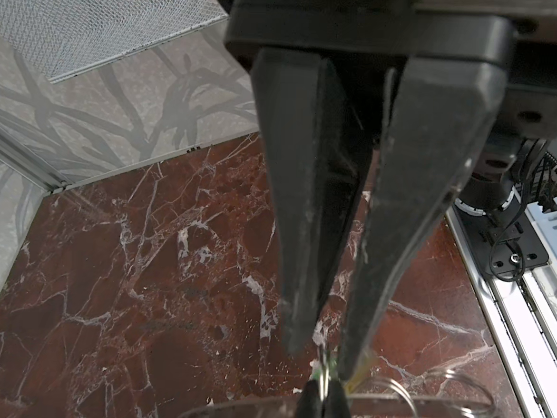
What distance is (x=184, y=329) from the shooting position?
1.422 ft

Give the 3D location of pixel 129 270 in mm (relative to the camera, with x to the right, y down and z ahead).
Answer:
(-220, 88, 524)

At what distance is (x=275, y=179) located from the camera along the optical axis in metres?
0.088

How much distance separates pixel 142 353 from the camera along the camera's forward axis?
43.7 cm

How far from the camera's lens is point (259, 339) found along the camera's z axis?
387mm

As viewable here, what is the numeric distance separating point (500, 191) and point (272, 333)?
30.6cm

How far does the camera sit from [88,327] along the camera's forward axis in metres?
0.493

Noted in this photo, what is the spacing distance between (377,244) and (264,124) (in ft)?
0.138

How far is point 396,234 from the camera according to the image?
7.4cm

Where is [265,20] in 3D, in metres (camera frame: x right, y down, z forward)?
(-0.003, -0.046, 0.087)

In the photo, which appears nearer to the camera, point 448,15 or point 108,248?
point 448,15

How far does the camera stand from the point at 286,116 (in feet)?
0.277

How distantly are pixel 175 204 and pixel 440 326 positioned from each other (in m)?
0.439

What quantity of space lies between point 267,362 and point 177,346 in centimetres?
12.5

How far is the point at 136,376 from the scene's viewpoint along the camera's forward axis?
1.385 feet

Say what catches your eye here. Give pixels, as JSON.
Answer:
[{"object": "keyring", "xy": [415, 405]}]

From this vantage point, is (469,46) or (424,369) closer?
(469,46)
